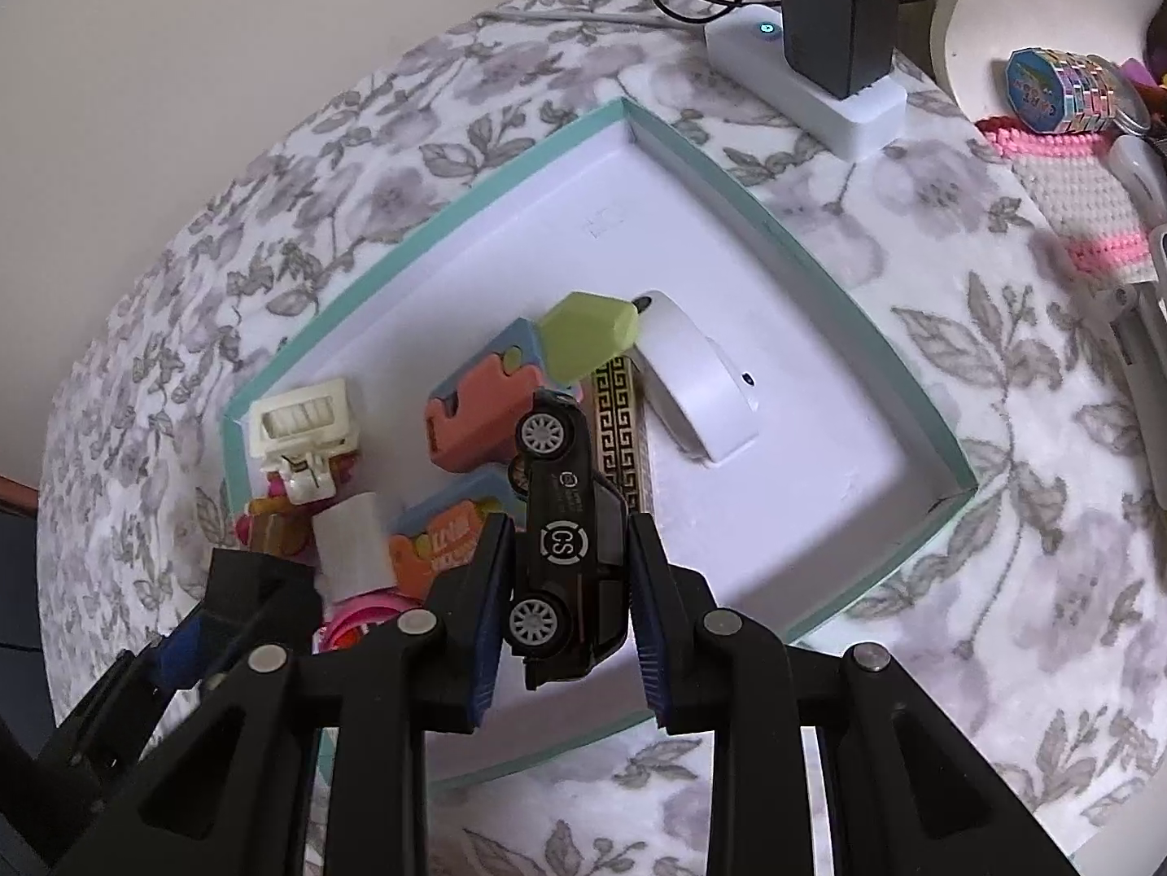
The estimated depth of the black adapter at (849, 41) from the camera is 14 cm.
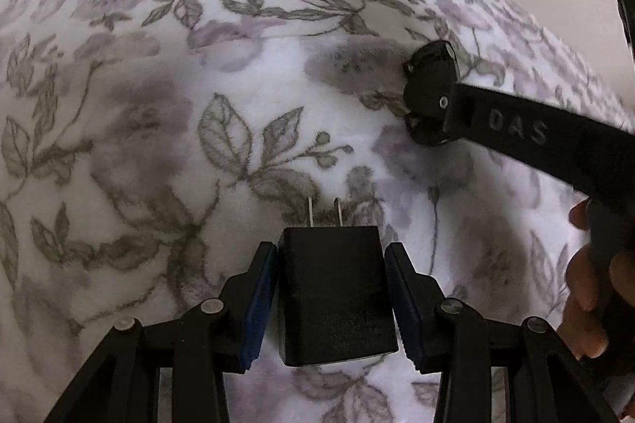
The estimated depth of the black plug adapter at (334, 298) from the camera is 10 cm.
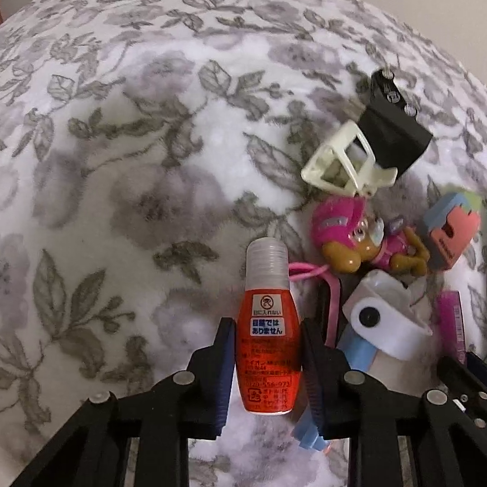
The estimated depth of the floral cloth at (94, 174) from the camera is 15 cm.
